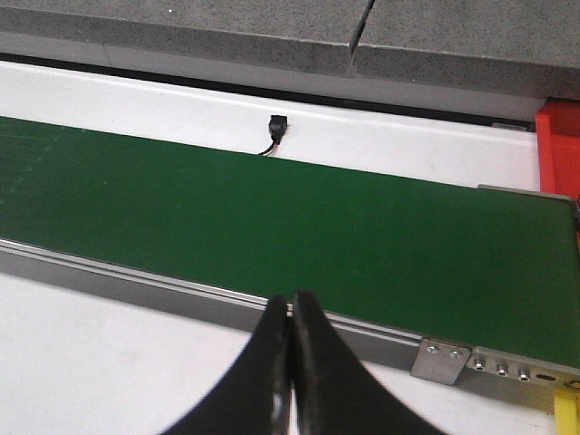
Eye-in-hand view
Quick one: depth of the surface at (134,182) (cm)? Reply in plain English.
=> The distance from the camera to the surface at (134,182) is 42.9 cm.
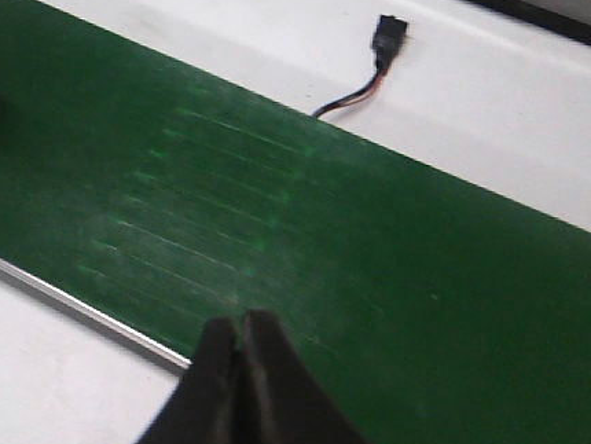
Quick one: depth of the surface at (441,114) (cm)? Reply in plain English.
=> The distance from the camera to the surface at (441,114) is 45.4 cm.
